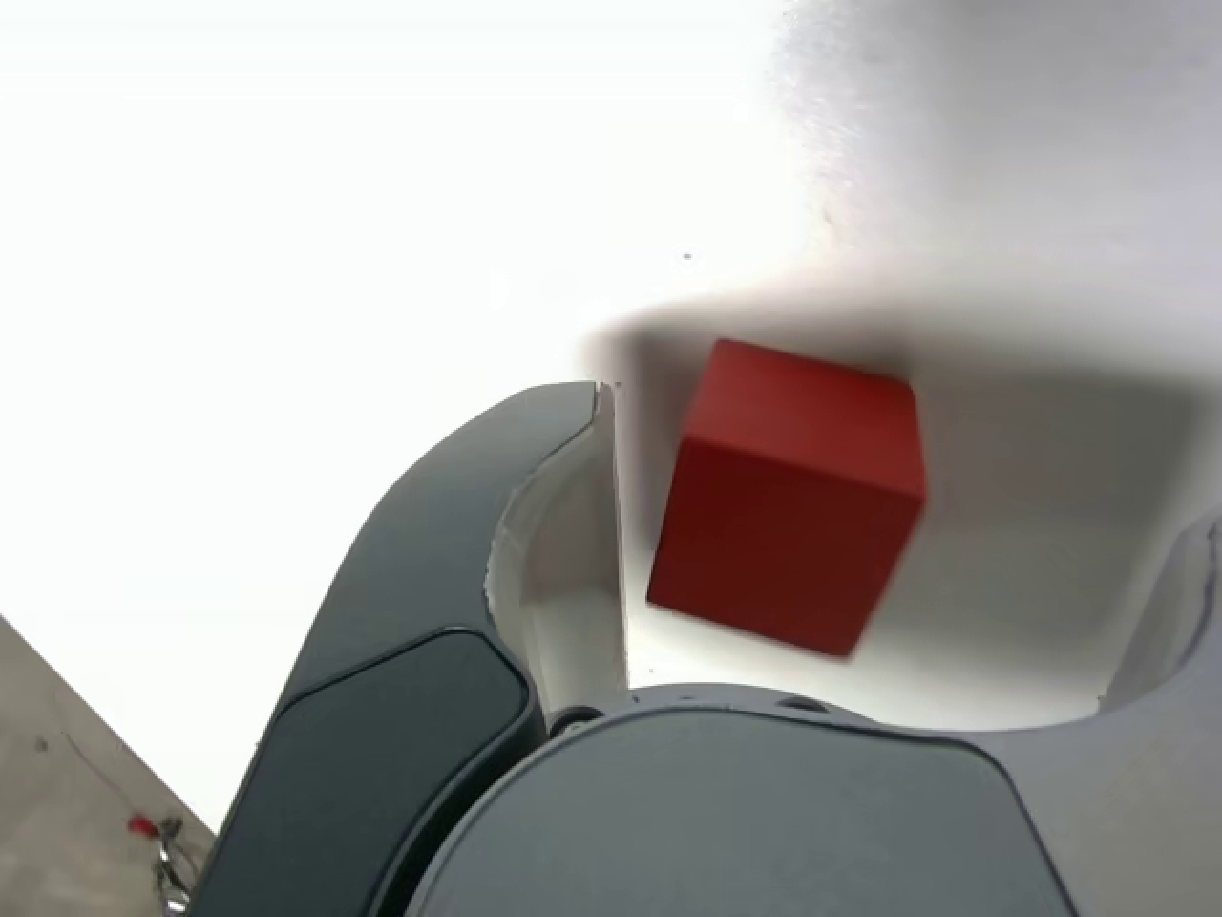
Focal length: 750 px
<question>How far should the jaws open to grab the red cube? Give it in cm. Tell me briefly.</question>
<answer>In reality, the red cube is 3.8 centimeters wide.</answer>
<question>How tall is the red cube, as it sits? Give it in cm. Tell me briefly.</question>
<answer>The red cube rises 4.9 centimeters from the table.</answer>
